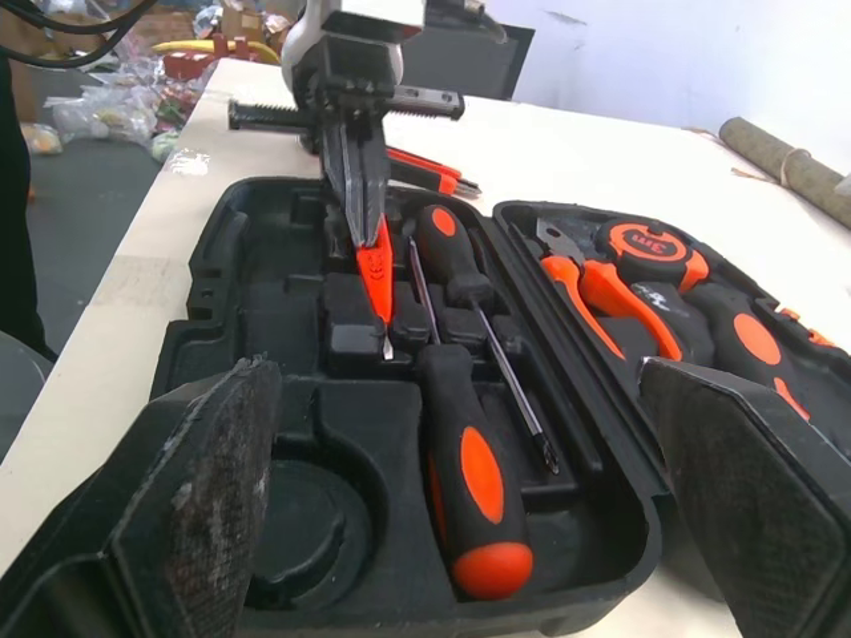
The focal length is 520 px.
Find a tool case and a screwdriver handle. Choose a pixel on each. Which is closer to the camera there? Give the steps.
Tool case: pixel (321, 538), depth ≈ 14.5 cm
Screwdriver handle: pixel (444, 245), depth ≈ 27.6 cm
Compare the depths: 14.5 < 27.6
Closer to the camera: tool case
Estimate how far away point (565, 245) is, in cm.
31.7
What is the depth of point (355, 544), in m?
0.147
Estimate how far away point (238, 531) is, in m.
0.073
